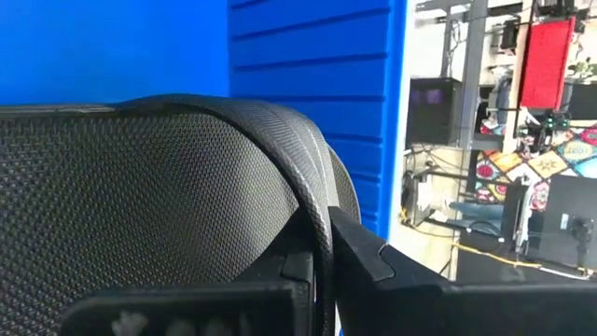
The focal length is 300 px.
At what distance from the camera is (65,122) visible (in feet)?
0.333

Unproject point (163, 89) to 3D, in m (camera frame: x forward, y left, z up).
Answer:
(0.288, 0.127, 0.073)

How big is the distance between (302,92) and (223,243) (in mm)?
181

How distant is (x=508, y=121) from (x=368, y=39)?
2562 millimetres

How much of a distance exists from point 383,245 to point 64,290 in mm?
106

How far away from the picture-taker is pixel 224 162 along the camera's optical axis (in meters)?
0.131

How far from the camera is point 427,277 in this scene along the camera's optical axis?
5.9cm

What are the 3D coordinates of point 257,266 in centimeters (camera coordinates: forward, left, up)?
(6.5, 0.8, -2.2)

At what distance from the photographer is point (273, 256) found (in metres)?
0.069

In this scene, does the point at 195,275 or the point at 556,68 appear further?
the point at 556,68

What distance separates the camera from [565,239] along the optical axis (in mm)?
2052

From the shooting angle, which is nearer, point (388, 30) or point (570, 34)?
point (388, 30)

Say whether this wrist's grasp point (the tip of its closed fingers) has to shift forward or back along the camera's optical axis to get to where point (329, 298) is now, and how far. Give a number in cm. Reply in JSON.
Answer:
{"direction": "back", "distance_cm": 2.6}

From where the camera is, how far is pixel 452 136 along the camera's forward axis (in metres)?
2.335

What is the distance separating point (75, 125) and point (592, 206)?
299.3 centimetres

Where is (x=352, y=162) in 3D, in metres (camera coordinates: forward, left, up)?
(0.259, -0.047, 0.002)

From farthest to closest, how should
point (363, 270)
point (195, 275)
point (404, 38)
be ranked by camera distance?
point (404, 38)
point (195, 275)
point (363, 270)

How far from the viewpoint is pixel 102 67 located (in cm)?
24.8

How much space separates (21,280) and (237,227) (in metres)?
0.074

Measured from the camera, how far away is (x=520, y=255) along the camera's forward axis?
2.151 metres

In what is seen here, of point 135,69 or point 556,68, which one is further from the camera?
point 556,68

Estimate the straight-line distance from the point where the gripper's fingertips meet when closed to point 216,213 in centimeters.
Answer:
5.0

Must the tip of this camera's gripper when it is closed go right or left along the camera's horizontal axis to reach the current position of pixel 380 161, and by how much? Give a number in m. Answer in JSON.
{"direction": "right", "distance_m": 0.056}

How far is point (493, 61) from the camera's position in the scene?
2.550 meters

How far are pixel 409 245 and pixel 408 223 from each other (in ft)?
0.968

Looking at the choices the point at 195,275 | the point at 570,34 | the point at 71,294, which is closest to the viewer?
the point at 71,294

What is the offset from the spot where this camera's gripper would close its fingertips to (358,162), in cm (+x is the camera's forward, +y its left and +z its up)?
(14.6, -4.1, 2.1)
